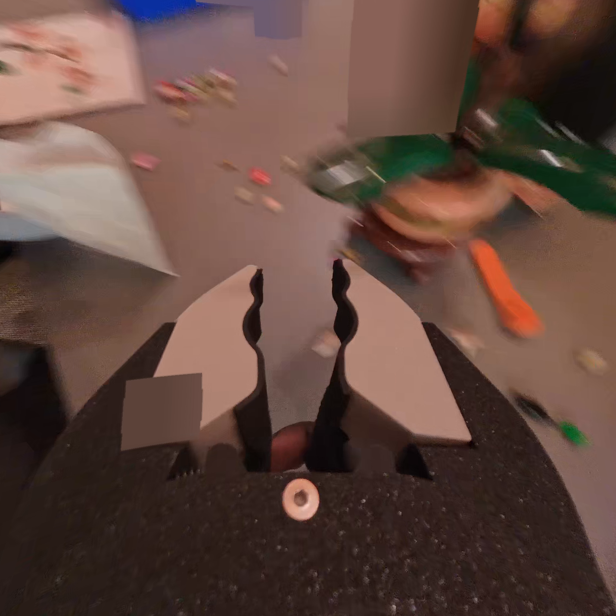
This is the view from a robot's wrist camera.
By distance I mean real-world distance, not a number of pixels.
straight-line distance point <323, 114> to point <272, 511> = 34.0 cm
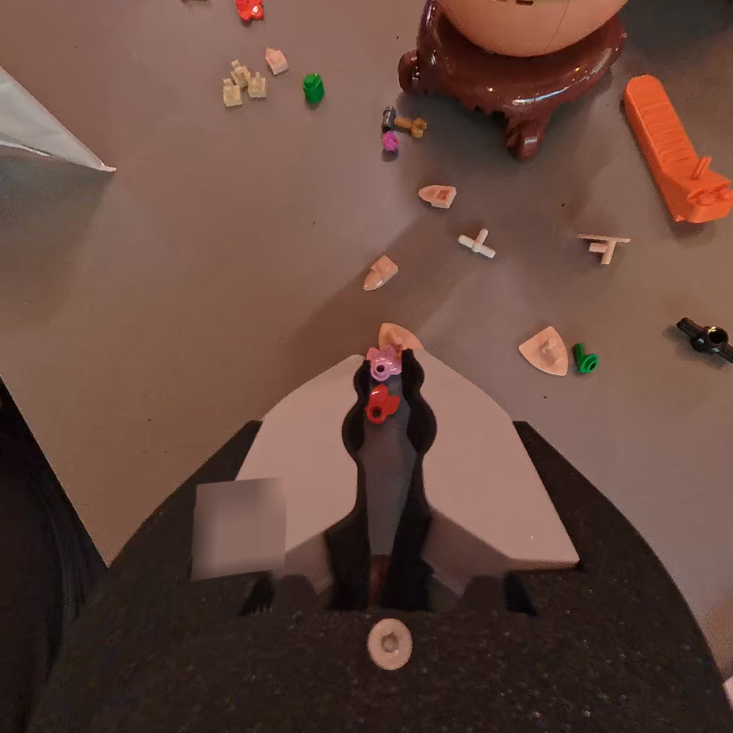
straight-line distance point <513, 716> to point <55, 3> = 34.8 cm
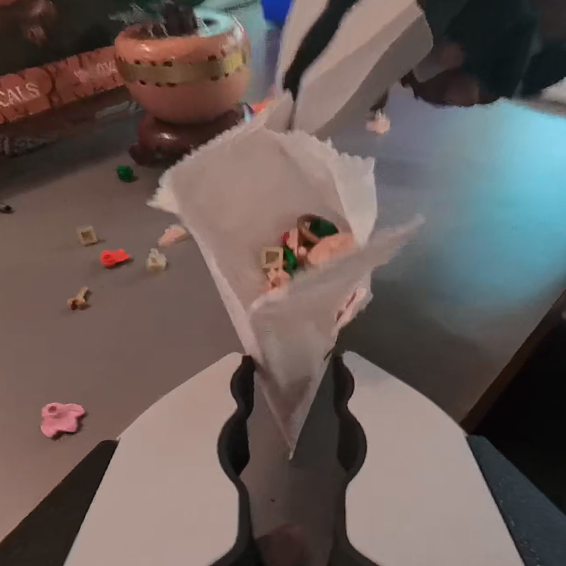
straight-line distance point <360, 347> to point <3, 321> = 16.6 cm
